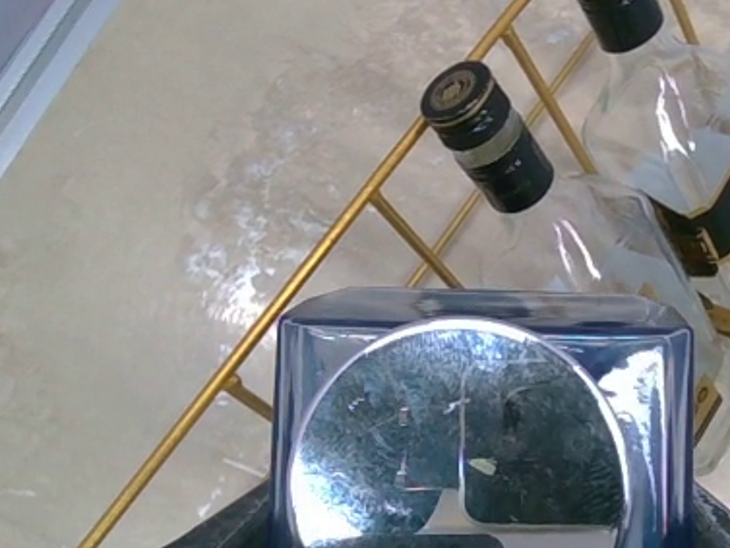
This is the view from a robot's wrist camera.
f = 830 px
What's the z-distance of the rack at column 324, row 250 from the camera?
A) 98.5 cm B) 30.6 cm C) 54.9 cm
B
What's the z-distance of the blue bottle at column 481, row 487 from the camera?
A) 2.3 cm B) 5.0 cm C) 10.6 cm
C
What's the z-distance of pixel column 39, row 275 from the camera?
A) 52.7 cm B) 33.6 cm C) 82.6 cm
A
